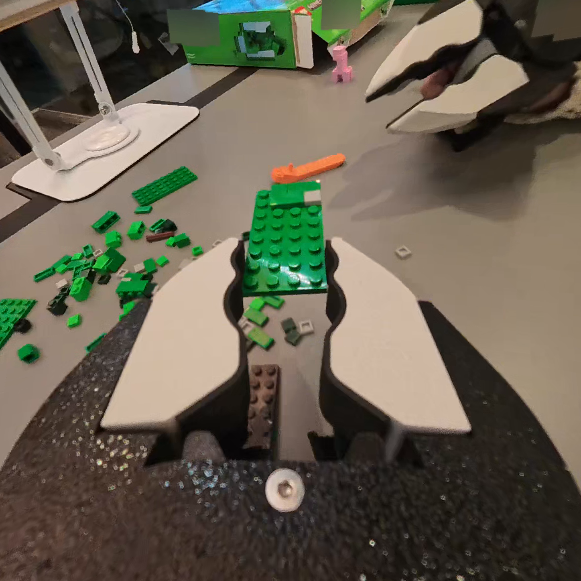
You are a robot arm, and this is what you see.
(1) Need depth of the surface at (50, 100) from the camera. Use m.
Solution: Roughly 3.020 metres.
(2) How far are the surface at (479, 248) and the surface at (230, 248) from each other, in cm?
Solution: They're about 18.2 centimetres apart.
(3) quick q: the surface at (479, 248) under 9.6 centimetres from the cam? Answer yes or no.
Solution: no
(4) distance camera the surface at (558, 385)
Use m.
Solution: About 0.164 metres from the camera.
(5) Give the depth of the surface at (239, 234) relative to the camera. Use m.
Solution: 0.268 metres or so.
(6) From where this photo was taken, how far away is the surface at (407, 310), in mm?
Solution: 92 millimetres.
